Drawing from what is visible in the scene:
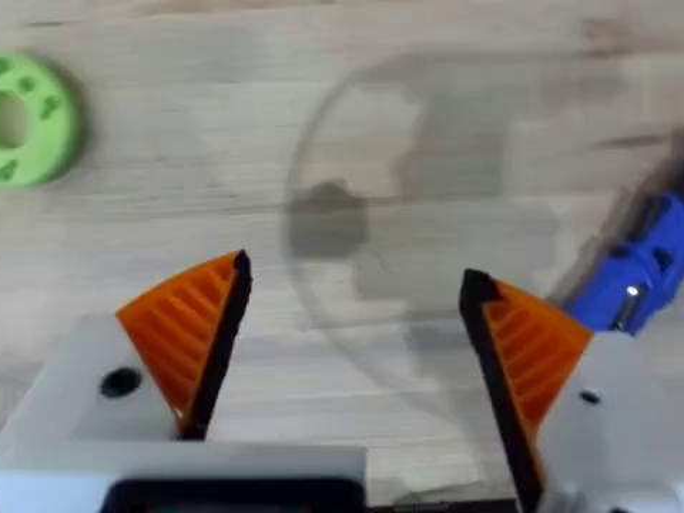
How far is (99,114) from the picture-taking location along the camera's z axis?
361 millimetres

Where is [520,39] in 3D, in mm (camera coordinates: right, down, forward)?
(118, -144, 341)

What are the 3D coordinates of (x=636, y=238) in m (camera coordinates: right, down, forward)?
(0.193, -0.012, 0.339)

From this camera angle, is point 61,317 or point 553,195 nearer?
point 553,195

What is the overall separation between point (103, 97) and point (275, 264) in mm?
164

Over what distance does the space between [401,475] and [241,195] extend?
24.9 cm

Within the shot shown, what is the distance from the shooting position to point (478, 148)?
0.36 m

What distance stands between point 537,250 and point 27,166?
355 millimetres

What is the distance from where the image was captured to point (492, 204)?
36.5 centimetres

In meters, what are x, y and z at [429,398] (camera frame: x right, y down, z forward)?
(0.067, 0.108, 0.398)

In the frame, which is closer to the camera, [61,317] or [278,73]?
[278,73]

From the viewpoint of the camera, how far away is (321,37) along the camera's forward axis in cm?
34.6

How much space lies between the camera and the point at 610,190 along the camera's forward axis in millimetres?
360

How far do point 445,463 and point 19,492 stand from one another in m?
0.34

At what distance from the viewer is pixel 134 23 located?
0.35 meters

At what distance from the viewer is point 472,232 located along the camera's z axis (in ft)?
1.21

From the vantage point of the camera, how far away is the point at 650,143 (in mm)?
353

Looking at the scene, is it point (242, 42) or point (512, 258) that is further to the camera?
point (512, 258)

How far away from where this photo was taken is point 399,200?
14.44 inches

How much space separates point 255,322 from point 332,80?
0.18m

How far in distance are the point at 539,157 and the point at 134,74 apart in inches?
11.13
